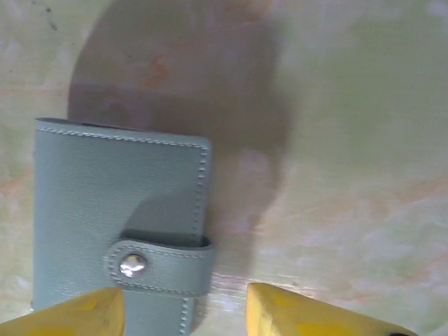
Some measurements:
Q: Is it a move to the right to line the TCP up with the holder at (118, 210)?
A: nope
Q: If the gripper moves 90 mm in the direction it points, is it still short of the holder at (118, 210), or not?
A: nope
